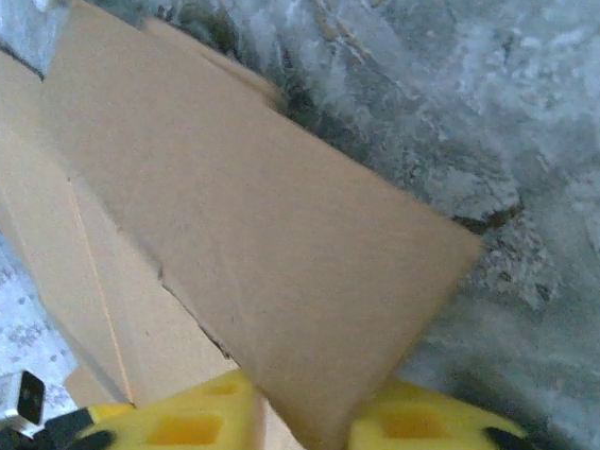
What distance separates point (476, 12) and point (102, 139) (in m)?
0.103

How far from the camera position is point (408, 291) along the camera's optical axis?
6.9cm

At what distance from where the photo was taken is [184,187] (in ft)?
0.322

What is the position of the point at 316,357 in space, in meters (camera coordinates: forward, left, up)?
(0.076, -0.003, -0.024)

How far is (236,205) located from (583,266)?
2.54 inches

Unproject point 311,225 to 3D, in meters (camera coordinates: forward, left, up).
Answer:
(0.078, -0.002, 0.000)

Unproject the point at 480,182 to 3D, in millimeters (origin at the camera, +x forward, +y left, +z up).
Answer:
(75, -33, 8)

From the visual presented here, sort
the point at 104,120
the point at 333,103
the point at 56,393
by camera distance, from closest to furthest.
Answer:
the point at 333,103 < the point at 104,120 < the point at 56,393

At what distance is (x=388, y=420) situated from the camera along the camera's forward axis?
0.233 ft

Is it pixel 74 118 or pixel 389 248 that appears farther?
pixel 74 118

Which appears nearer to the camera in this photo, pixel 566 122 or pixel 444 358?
pixel 566 122

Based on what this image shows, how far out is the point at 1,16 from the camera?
22.8cm

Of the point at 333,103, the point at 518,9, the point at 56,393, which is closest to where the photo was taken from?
the point at 518,9

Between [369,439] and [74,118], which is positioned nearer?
[369,439]

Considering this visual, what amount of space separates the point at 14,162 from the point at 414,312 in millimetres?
337

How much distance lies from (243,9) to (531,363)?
0.101 meters

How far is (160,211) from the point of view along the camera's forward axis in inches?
4.03

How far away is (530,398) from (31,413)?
0.422 metres

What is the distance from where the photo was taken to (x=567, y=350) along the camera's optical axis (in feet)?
0.248

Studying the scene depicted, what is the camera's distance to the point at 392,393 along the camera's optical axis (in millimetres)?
76

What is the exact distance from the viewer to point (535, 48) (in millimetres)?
62

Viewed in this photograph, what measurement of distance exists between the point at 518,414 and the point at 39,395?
0.433m

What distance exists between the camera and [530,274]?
0.075m
